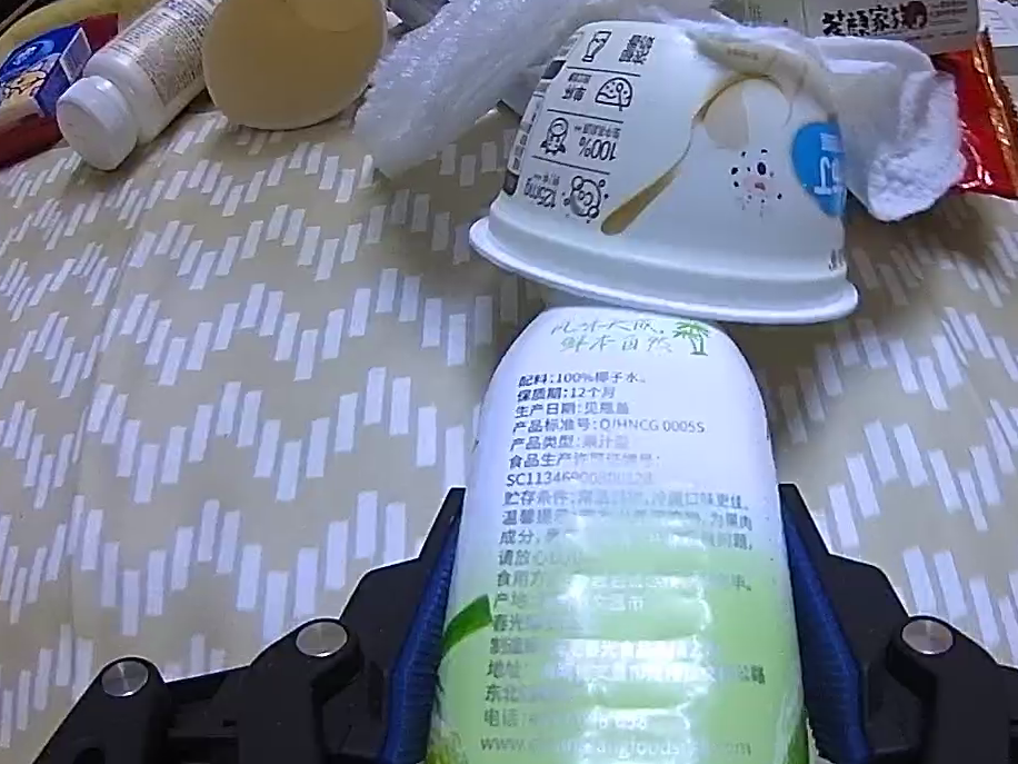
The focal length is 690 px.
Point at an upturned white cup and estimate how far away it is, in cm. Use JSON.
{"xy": [676, 188], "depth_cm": 12.4}
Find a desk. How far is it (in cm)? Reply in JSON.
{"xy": [120, 410], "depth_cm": 15.5}
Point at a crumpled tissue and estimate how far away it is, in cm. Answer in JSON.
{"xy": [898, 110], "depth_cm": 16.0}
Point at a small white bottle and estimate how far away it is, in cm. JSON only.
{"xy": [137, 77], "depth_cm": 19.9}
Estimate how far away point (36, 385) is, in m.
0.157
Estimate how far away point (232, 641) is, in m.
0.124
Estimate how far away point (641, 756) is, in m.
0.068
